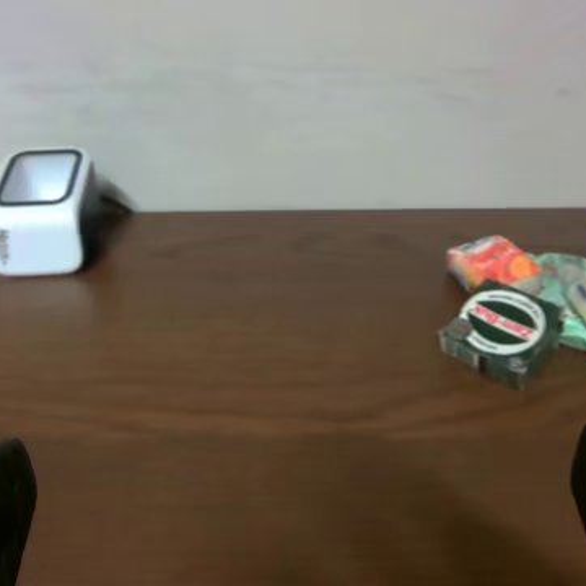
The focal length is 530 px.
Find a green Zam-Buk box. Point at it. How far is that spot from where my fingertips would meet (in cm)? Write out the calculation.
Where the fingertips would meet: at (292, 484), depth: about 9.5 cm
Green Zam-Buk box: at (502, 334), depth: about 36.0 cm
Ahead = object depth - fingertip depth = 36.0 - 9.5 = 26.5 cm
Right of the fingertips: about 14.3 cm
Down from the fingertips: about -0.5 cm
Distance = sqrt(ahead^2 + right^2 + down^2) = sqrt(26.5^2 + 14.3^2 + (-0.5)^2) = 30.1 cm
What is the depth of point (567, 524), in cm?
26.6
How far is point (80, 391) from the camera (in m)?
0.360
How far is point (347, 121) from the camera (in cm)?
57.2
